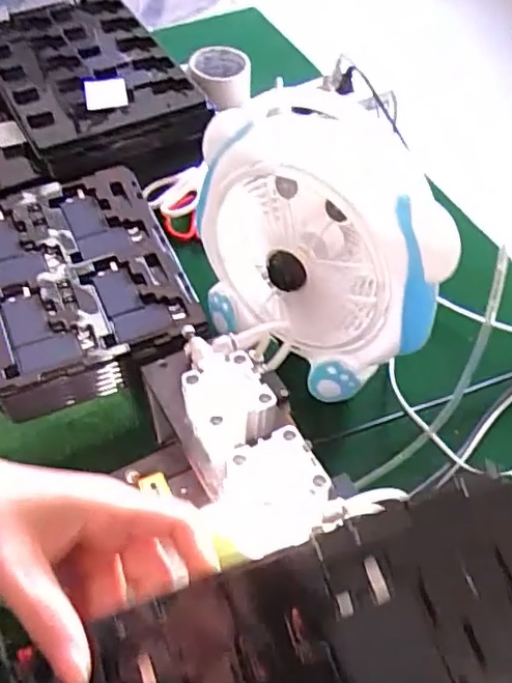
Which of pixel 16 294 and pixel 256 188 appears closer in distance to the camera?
pixel 256 188

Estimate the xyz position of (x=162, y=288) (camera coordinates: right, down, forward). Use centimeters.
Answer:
(-9.8, -5.5, 67.1)

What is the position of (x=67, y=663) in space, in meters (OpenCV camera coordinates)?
(-0.075, 0.129, 0.245)

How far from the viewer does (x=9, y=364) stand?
0.62 metres

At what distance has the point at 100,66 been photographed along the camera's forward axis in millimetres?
900

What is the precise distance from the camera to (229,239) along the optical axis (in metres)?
0.64

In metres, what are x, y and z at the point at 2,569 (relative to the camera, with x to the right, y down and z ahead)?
(-0.105, 0.095, 0.258)

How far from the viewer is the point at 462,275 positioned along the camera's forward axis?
2.861 ft

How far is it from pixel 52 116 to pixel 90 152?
0.294 feet

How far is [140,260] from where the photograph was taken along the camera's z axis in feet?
2.29

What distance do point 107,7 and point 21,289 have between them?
1.685ft

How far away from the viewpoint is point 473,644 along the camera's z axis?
0.776 ft

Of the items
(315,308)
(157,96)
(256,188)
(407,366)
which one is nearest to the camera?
(256,188)

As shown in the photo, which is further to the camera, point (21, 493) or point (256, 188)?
point (256, 188)

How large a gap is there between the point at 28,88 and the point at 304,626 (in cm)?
83.0

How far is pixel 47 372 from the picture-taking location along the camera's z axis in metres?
0.62

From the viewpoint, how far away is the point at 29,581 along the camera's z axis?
255mm

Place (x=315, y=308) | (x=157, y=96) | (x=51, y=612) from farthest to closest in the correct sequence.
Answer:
(x=157, y=96) → (x=315, y=308) → (x=51, y=612)

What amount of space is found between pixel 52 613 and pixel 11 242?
558 mm

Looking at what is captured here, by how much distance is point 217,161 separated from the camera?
1.891 ft

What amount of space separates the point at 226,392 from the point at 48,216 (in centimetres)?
44.7

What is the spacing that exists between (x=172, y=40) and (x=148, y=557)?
3.522 feet

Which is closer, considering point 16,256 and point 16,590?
point 16,590
